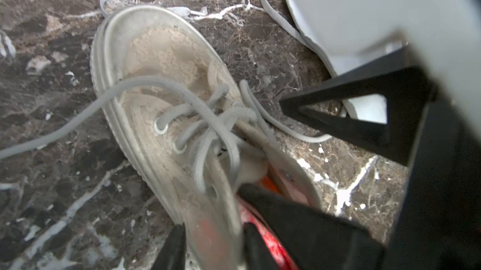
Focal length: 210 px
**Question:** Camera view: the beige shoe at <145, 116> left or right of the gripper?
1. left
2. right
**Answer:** 1

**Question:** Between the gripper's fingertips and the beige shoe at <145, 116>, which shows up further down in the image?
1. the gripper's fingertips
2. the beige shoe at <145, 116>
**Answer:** 1

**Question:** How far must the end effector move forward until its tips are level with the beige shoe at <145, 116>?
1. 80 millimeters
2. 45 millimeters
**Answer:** 2

